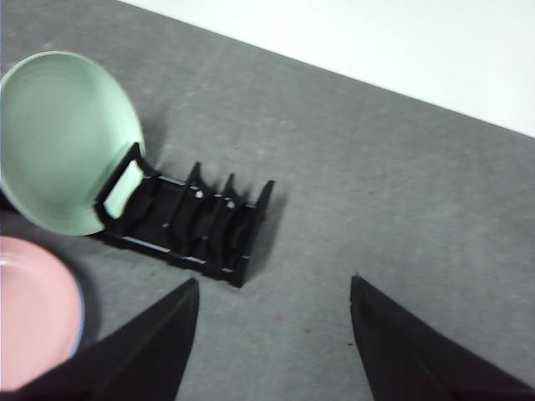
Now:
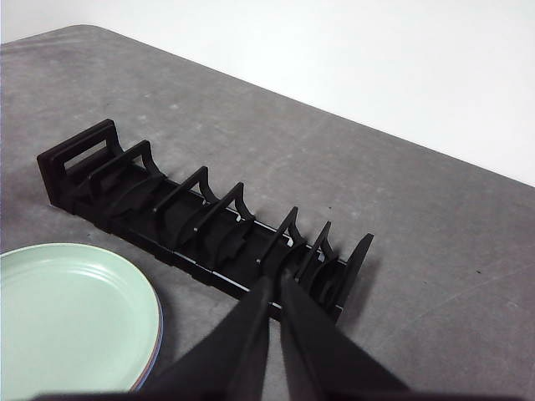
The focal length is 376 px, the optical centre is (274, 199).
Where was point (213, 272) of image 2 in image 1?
[124, 237]
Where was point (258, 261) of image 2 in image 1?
[166, 225]
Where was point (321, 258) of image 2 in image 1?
[230, 204]
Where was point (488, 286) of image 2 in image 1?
[379, 204]
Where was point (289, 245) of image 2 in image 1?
[198, 197]
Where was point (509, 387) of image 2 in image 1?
[393, 289]
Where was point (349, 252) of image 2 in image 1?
[257, 194]
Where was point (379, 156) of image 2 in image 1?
[282, 85]
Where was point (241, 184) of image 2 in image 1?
[136, 144]
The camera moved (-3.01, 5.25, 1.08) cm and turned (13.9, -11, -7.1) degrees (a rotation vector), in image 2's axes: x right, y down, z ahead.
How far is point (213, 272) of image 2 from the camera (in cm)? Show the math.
In image 1: (124, 237)
Lens distortion: small
Corrected for the turn = (124, 237) rotated by (-13.9, 11, 7.1) degrees = (189, 314)
Shift in y = 314 − 272 = 42 px
Pixels from centre = 314 − 199 = 115 px
Depth = (focal length × move down − pixels from centre × move ahead) / shift = (376 × 5.25 − 115 × 1.08) / 42 = (1974 − 124.2) / 42 = 1849.8 / 42 = 44.0 cm
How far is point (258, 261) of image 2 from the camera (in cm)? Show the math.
In image 1: (166, 225)
Lens distortion: small
Corrected for the turn = (166, 225) rotated by (-13.9, 11, 7.1) degrees = (230, 308)
Shift in y = 308 − 261 = 47 px
Pixels from centre = 308 − 199 = 109 px
Depth = (focal length × move down − pixels from centre × move ahead) / shift = (376 × 5.25 − 109 × 1.08) / 47 = (1974 − 117.72) / 47 = 1856.28 / 47 = 39.5 cm
